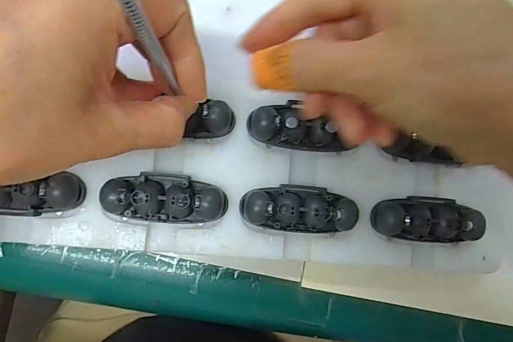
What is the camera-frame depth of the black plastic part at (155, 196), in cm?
19.6
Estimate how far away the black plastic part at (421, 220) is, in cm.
21.0
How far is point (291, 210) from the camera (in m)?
0.196
